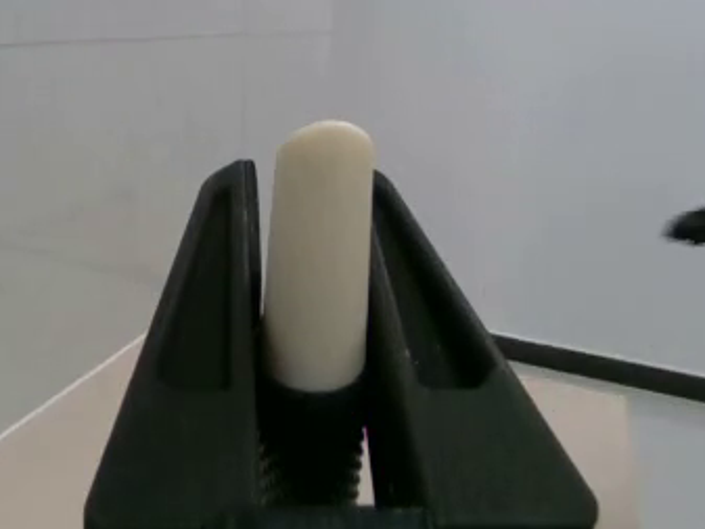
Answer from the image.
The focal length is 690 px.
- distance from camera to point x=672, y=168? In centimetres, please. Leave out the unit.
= 163.6
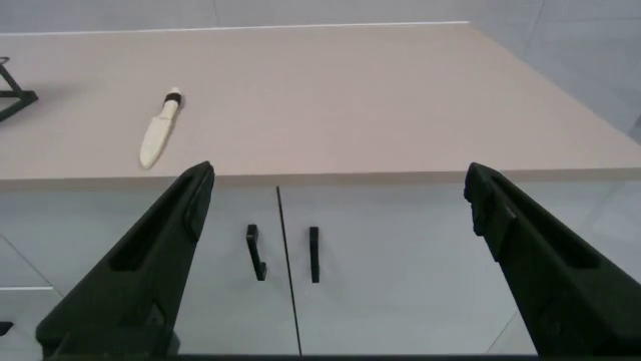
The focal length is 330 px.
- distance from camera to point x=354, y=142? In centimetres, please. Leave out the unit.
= 39.8
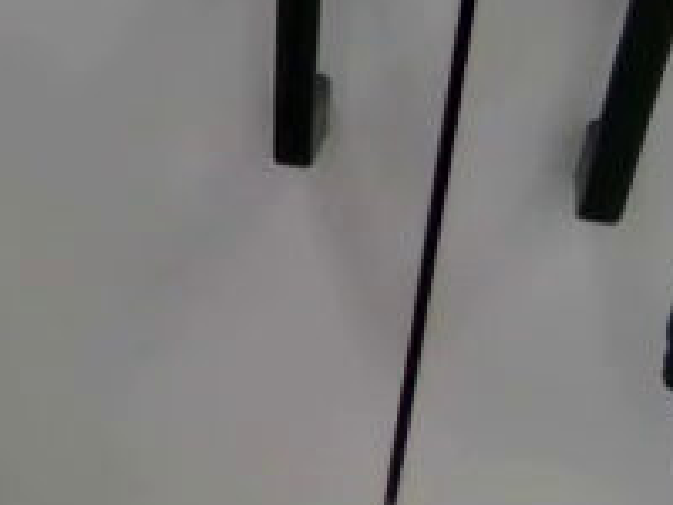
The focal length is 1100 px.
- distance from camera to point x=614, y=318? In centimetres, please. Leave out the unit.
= 33.5
